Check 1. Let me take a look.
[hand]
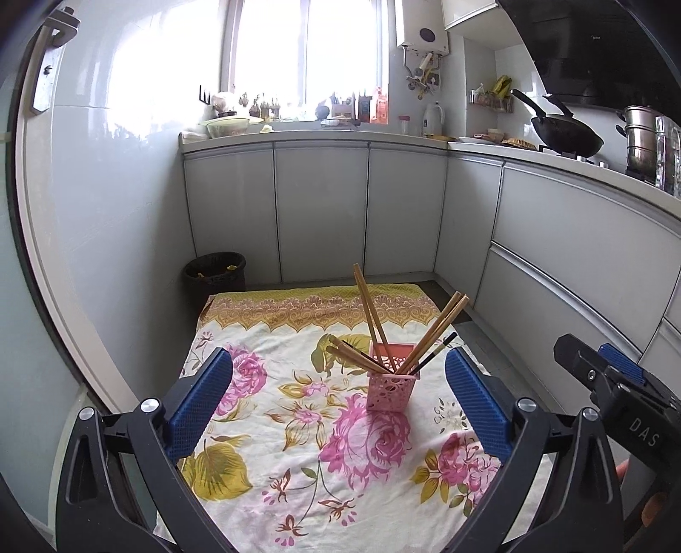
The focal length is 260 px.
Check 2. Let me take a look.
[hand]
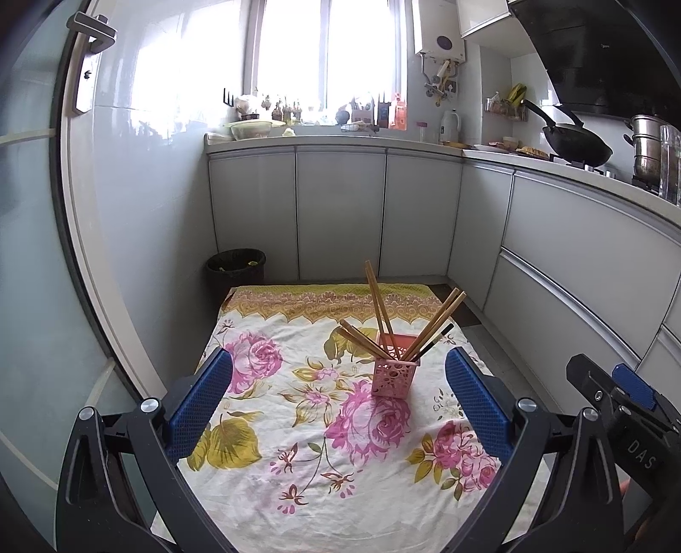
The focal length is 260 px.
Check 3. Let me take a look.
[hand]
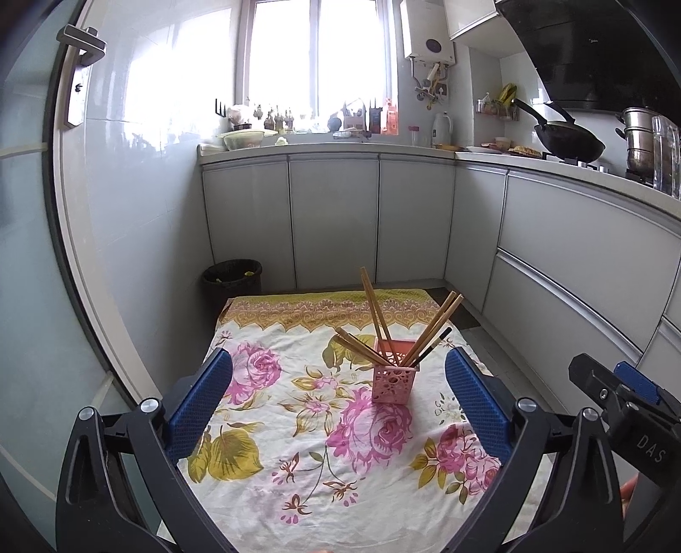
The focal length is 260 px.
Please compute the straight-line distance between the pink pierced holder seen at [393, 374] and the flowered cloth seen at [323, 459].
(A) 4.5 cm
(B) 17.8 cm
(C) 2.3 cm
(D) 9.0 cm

B

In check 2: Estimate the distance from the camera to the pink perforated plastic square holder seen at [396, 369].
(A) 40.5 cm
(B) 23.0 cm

A

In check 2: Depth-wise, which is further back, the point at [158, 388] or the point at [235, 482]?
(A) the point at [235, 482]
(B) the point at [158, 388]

B

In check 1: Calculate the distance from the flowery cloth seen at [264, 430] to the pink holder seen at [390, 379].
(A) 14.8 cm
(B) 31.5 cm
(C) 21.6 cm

C

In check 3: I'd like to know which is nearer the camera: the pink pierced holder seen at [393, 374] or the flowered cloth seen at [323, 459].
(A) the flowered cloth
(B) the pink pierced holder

A

